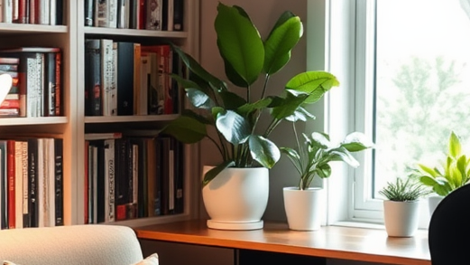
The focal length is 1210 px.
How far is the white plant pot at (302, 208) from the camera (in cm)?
389.8
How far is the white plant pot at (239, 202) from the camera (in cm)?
385.9
